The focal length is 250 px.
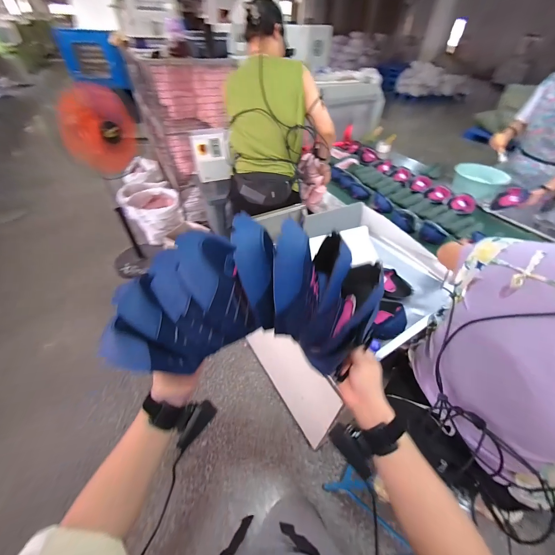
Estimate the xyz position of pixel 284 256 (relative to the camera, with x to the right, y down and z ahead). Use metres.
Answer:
(0.008, -0.024, 0.285)

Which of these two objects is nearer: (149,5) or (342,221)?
(342,221)

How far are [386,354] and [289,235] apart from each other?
446mm

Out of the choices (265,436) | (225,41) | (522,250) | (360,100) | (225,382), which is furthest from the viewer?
(360,100)

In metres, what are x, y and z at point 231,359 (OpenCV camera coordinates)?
(-0.291, 0.518, 1.564)

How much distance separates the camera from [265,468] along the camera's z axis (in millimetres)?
1187

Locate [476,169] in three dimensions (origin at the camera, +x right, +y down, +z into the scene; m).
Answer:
(1.324, -0.715, 1.649)

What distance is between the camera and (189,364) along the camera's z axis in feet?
1.187

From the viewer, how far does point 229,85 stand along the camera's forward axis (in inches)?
41.66

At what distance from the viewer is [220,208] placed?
162.2 centimetres

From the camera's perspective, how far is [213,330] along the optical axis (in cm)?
35.3

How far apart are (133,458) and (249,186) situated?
1.097m

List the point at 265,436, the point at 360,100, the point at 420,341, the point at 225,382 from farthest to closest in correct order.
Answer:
the point at 360,100 → the point at 225,382 → the point at 265,436 → the point at 420,341

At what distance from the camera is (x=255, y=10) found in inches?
40.02

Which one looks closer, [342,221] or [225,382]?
[342,221]

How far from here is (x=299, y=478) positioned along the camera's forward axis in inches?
46.16

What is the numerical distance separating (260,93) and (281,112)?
0.111m

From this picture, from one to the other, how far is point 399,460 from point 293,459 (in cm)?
110.1

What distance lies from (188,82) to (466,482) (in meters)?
2.588

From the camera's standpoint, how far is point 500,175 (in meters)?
1.625

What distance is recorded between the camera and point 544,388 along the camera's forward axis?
470 mm

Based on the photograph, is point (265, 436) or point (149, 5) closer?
point (265, 436)

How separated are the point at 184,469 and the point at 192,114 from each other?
2408mm
